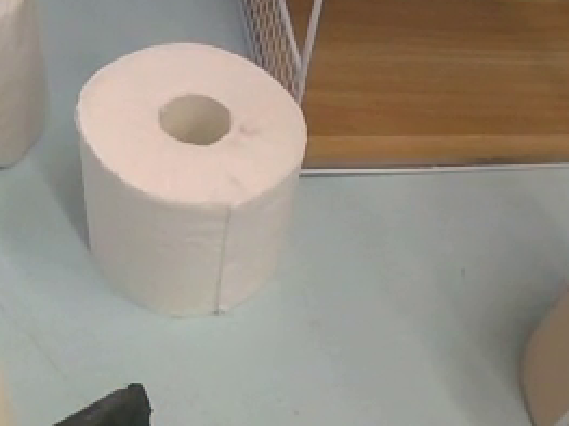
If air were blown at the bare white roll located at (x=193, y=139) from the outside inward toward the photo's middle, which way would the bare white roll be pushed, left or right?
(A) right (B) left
A
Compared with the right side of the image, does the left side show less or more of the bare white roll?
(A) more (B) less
A
